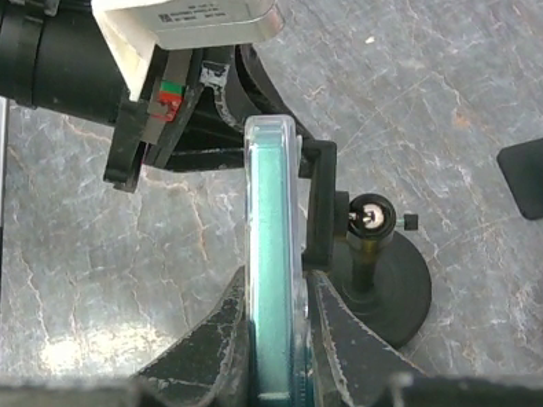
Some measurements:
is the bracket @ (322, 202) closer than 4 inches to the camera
No.

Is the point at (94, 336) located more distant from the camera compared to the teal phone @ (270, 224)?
Yes.

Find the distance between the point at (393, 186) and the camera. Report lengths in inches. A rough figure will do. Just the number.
19

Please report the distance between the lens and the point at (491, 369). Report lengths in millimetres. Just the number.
409

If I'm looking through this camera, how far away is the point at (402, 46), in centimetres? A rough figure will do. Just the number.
54

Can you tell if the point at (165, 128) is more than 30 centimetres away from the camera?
No.

